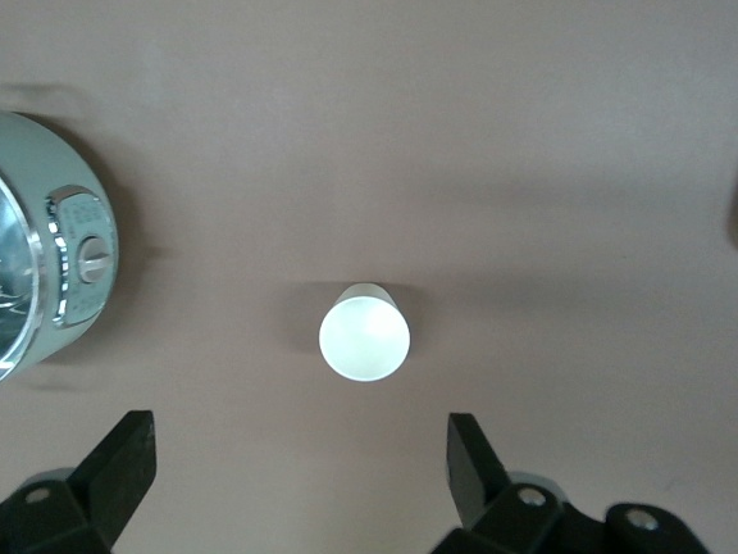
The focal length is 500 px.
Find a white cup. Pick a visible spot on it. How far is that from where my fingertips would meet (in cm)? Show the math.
Where the fingertips would meet: at (300, 439), depth ≈ 16.4 cm
White cup: at (363, 332), depth ≈ 42.8 cm
Ahead = object depth - fingertip depth = 42.8 - 16.4 = 26.4 cm
Right of the fingertips ≈ 3.7 cm
Down from the fingertips ≈ 0.7 cm
Straight-line distance = √(ahead² + right² + down²) = √(26.4² + 3.7² + 0.7²) = 26.7 cm
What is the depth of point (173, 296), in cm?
52.0
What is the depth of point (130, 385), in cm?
54.6
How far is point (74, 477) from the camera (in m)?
0.117
